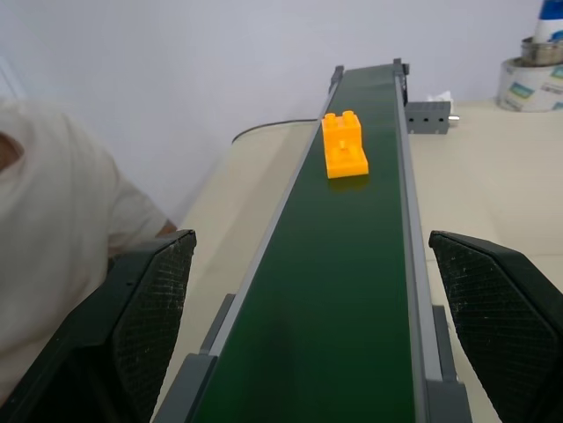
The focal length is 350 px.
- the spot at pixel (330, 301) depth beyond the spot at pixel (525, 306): 3 inches.
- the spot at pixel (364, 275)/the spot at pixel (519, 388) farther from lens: The spot at pixel (364, 275).
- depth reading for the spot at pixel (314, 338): 5 inches.
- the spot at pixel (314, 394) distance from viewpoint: 5 inches.
